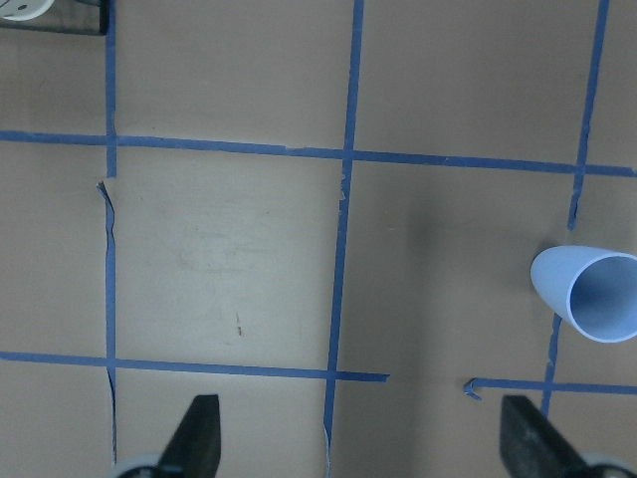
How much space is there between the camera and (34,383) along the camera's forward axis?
0.502 meters

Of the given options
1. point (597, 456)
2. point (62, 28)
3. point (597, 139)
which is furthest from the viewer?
point (597, 456)

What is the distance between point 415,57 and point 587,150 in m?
0.202

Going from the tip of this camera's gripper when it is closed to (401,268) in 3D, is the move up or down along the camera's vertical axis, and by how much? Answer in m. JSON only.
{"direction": "up", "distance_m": 0.026}

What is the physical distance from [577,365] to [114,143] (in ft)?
1.794

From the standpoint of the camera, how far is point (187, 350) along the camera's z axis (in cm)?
49.8

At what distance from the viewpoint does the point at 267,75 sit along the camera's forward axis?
0.456 m

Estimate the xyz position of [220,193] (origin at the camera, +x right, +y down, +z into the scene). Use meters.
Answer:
(-0.105, -0.046, 0.473)

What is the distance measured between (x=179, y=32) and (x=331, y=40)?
0.149 meters

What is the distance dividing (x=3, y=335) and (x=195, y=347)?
207 mm

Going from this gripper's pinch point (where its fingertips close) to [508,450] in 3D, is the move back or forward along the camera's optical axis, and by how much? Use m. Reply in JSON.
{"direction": "back", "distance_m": 0.020}

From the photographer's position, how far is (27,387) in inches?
19.79

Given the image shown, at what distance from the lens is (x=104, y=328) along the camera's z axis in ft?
1.619

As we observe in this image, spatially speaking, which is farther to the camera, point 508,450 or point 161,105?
point 161,105

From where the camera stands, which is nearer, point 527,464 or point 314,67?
point 527,464

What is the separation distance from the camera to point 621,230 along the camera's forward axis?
0.485 meters

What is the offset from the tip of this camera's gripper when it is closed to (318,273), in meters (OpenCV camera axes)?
(-0.017, -0.021, 0.327)

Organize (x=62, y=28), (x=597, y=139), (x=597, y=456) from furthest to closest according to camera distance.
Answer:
(x=597, y=456)
(x=597, y=139)
(x=62, y=28)

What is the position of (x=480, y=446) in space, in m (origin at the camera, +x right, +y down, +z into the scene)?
(0.178, 0.236, 0.520)

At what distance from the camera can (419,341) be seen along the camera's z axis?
50.0 cm

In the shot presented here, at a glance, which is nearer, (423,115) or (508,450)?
(508,450)

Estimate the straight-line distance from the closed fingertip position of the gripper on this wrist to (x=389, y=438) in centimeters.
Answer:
39.9

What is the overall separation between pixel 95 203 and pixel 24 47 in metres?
0.164

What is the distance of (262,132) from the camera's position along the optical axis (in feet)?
1.524

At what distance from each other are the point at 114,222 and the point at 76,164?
0.069m

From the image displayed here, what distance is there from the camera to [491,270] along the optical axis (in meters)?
0.489

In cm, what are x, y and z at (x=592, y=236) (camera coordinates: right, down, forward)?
(28.5, -0.2, 48.5)
